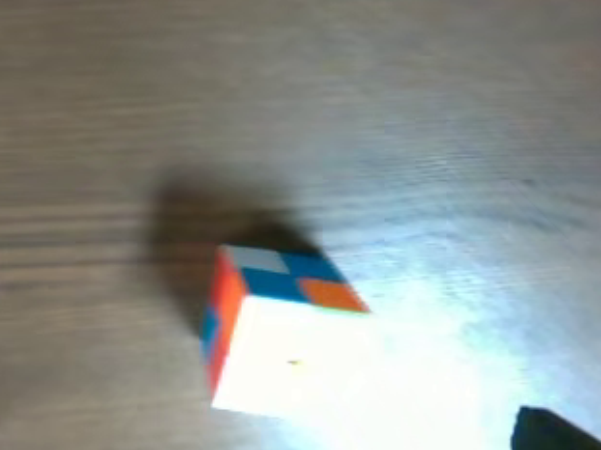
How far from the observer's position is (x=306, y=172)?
0.27m

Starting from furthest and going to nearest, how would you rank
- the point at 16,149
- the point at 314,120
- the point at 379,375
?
the point at 379,375
the point at 314,120
the point at 16,149

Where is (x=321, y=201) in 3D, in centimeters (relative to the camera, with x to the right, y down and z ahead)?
(0.8, -1.0, 27.5)

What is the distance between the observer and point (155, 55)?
0.23 meters

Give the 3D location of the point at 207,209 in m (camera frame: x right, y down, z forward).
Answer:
(-0.039, -0.007, 0.263)

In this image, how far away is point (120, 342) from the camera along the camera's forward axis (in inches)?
10.79

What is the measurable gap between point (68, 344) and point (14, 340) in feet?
0.08

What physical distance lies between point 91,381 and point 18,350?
0.04 m

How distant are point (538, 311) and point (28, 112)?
0.25 meters

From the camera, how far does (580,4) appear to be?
27.4cm

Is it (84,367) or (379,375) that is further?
(379,375)

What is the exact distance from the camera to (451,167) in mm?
285

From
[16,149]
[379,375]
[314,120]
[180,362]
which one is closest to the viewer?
[16,149]

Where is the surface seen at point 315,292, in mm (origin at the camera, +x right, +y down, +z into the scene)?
(5, 26, 244)

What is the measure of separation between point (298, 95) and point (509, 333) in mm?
162

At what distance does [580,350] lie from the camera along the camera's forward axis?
0.34 meters

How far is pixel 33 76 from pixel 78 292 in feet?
0.31

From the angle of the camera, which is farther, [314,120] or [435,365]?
[435,365]

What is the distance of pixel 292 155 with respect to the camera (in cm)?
26.4

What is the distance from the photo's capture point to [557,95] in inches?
11.25

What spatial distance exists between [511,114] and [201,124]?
0.434ft

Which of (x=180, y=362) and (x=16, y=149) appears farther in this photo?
(x=180, y=362)

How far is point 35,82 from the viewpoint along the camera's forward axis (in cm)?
22.5
